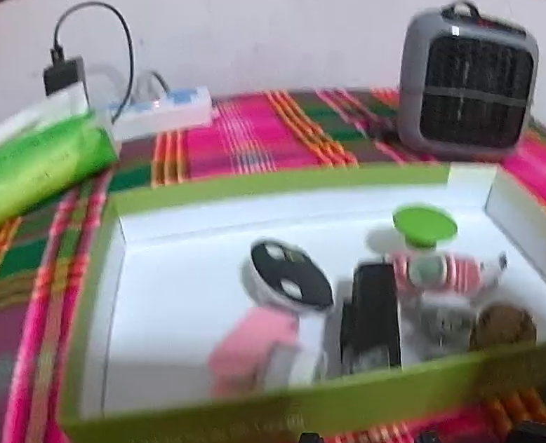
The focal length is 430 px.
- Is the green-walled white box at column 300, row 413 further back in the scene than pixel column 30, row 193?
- no
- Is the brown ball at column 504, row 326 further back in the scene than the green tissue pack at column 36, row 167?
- no
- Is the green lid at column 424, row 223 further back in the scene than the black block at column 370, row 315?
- yes
